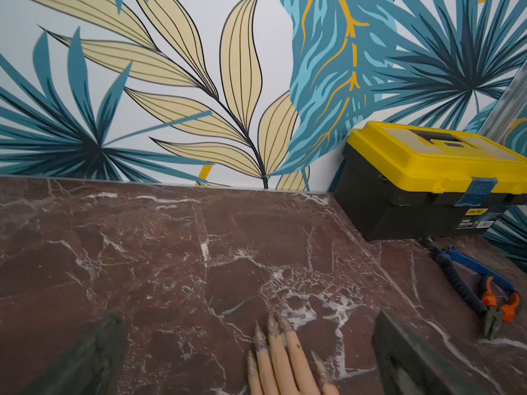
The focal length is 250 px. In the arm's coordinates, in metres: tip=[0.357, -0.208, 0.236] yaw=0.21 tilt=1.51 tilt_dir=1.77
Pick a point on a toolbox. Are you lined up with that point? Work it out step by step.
Toolbox: pixel (426, 181)
Going straight down, the gripper lands: below the picture
Error right in the picture ≈ 0.306 m
Error up in the picture ≈ 0.294 m
Picture right, in the arm's axes = (cos(yaw), sin(yaw)) = (cos(0.21), sin(0.21)) = (0.978, 0.208)
Picture up, in the arm's axes = (-sin(yaw), cos(yaw)) = (-0.208, 0.978)
Move = error right * picture right + error up * picture up = 0.306 * (0.978, 0.208) + 0.294 * (-0.208, 0.978) = (0.238, 0.351) m
Goal = tip + move = (0.357, -0.208) + (0.238, 0.351) = (0.595, 0.143) m
Length of the move = sqrt(0.238^2 + 0.351^2) = 0.424 m
Lined up (within 0.02 m)? 0.424 >= 0.02, so no
